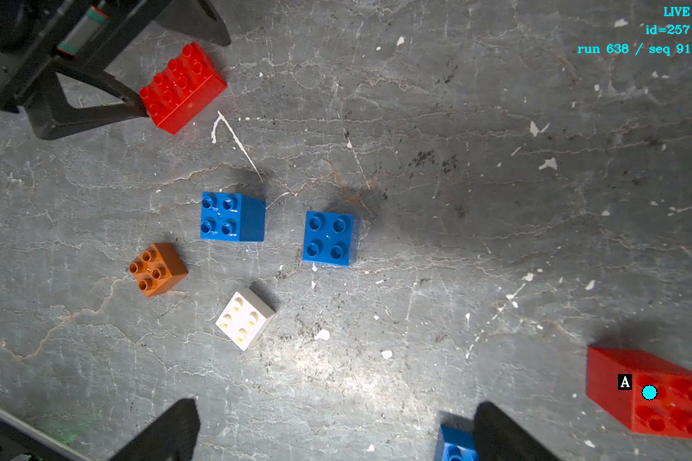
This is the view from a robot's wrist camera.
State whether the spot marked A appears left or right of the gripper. Right.
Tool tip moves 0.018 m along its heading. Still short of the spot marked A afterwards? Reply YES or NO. YES.
